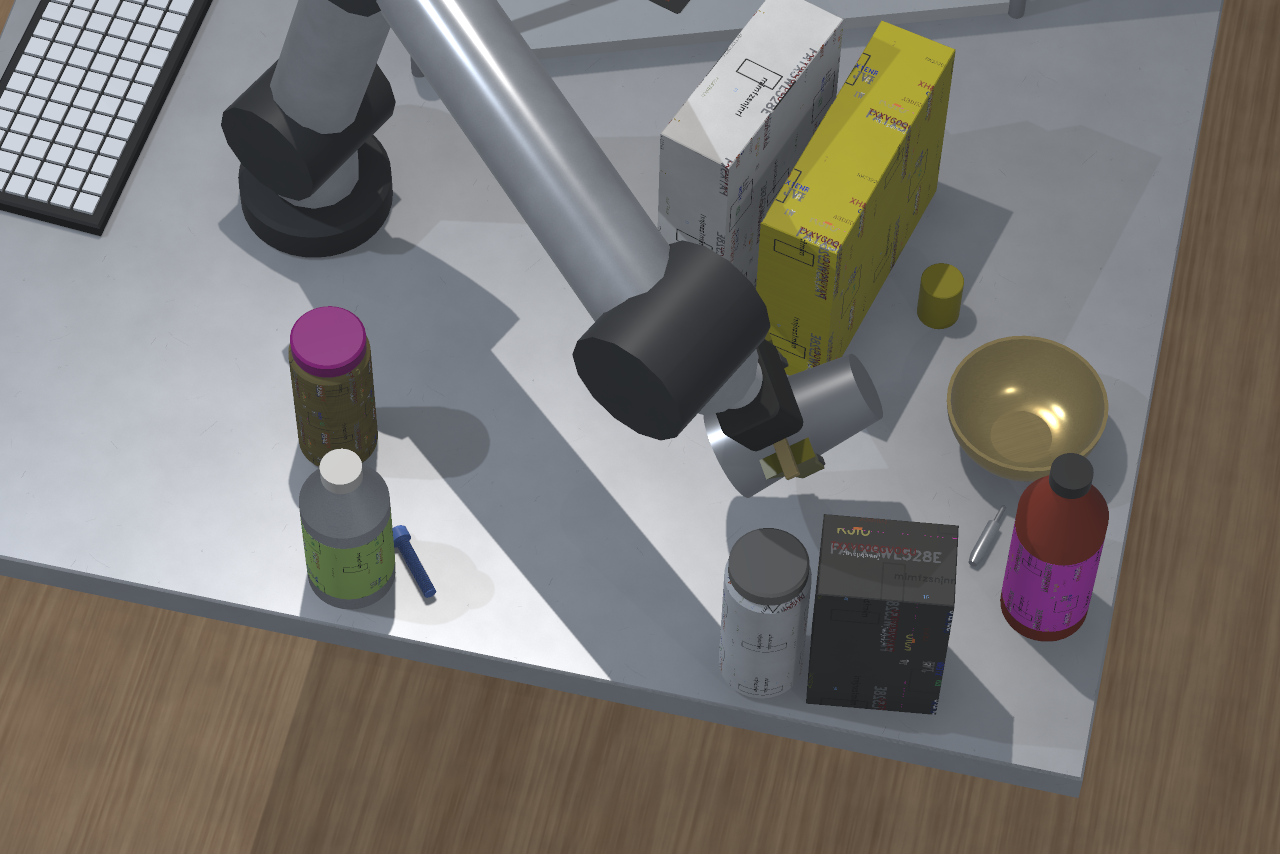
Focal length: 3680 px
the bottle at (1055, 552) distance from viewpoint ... 259 centimeters.
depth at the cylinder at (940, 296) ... 281 centimeters.
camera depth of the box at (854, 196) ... 269 centimeters.
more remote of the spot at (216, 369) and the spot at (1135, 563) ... The spot at (1135, 563).
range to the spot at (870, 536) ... 256 centimeters.
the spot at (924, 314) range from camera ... 284 centimeters.
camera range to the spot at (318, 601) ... 271 centimeters.
